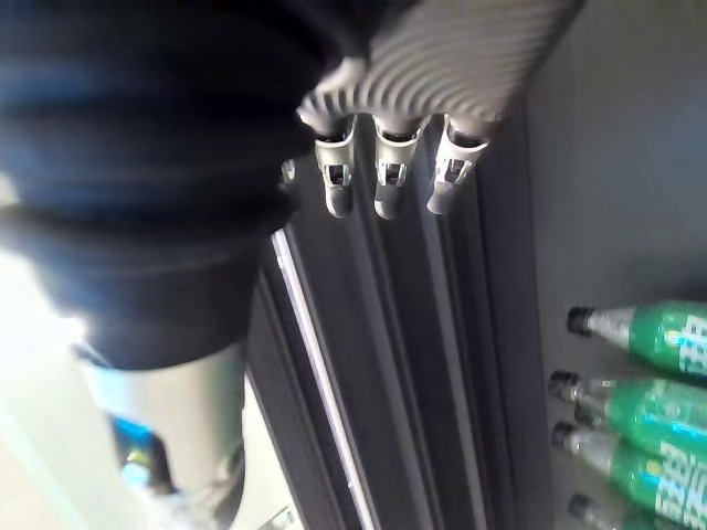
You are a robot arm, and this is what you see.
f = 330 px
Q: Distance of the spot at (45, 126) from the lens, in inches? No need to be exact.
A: 2 inches.
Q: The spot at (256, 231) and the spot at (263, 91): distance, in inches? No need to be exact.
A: 1 inch.
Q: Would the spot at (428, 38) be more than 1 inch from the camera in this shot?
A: Yep.
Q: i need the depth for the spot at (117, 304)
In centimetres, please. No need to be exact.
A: 6 centimetres.
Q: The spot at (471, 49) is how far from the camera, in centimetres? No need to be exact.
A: 7 centimetres.
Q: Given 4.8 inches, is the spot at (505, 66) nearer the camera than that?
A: Yep.
